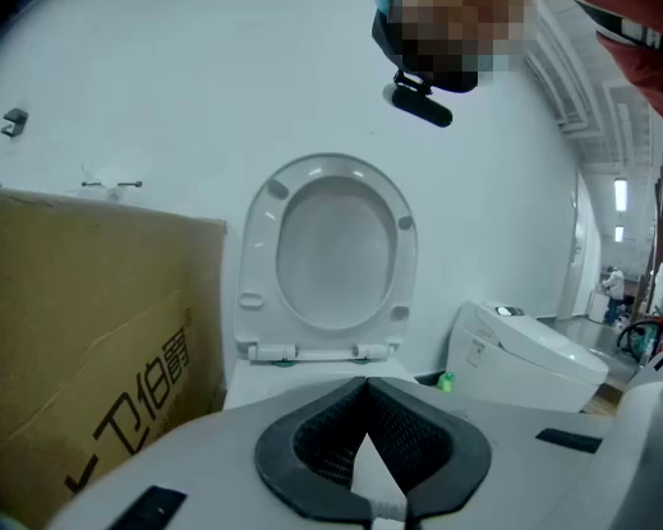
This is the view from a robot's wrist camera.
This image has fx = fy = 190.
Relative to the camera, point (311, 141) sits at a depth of 532 millimetres.
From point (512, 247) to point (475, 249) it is 332 millimetres.
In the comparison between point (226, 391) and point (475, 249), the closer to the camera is point (226, 391).
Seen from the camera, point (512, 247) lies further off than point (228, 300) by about 245 millimetres.
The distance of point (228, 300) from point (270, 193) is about 362 millimetres.
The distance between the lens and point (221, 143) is 475 millimetres.
